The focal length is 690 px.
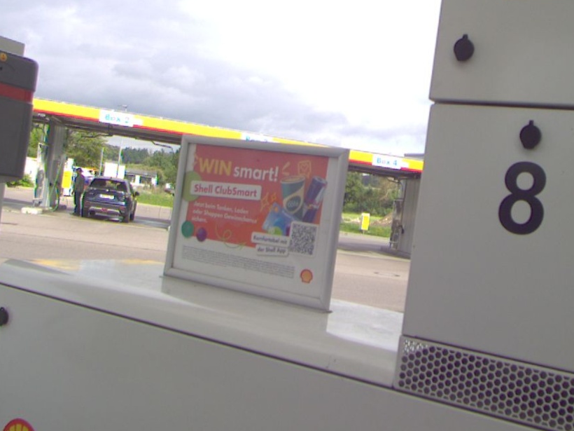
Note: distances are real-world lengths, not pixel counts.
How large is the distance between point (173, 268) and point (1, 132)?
13.0 metres

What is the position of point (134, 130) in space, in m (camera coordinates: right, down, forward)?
(-6.12, -3.30, 28.57)

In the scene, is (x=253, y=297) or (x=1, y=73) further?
(x=253, y=297)

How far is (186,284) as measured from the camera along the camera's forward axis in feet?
42.8

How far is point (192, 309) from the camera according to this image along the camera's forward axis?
30.1ft

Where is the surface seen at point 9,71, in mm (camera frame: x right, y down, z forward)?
(-800, -401, 2080)

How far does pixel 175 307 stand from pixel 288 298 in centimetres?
401

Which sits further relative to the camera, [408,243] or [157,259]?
[408,243]

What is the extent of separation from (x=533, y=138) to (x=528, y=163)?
22.5 ft

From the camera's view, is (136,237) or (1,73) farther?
(136,237)

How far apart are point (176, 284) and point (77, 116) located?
43.0 ft

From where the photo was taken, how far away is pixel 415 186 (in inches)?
1125

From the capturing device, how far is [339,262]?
72.9ft

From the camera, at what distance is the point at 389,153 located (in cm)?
2693

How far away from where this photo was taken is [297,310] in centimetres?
1147

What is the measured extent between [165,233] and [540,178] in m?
13.5

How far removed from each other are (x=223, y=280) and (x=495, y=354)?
6788 mm

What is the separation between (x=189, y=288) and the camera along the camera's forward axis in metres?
12.4

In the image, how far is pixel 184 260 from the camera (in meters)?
16.7

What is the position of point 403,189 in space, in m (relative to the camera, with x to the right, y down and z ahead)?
(5.49, -1.15, 31.91)

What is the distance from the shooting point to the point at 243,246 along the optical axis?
2301cm

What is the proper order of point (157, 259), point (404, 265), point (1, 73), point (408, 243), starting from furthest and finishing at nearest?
point (408, 243)
point (404, 265)
point (157, 259)
point (1, 73)

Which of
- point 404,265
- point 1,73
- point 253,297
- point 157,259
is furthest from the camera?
point 404,265
